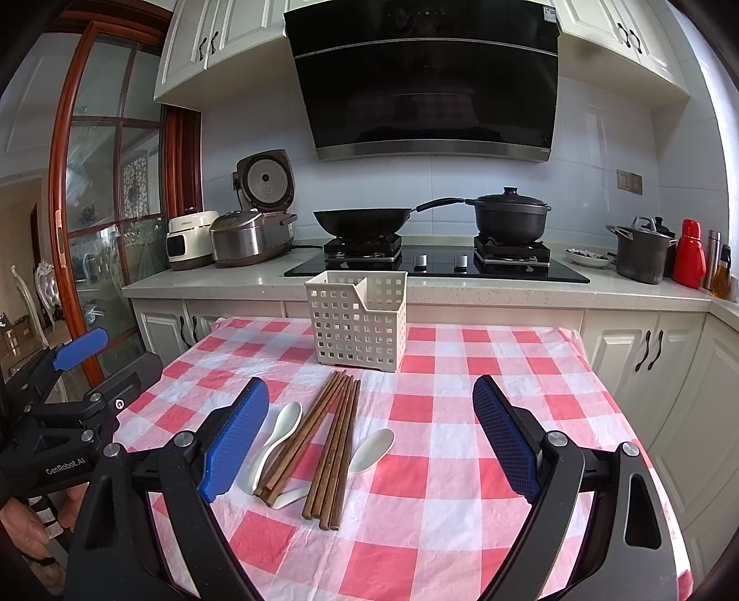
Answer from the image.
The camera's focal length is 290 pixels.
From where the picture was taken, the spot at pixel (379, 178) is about 108.7 centimeters away.
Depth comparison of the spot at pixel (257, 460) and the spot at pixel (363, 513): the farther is the spot at pixel (257, 460).
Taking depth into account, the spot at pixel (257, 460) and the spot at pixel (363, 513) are 12.9 centimeters apart.
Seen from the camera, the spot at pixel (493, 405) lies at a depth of 9.5 centimeters.
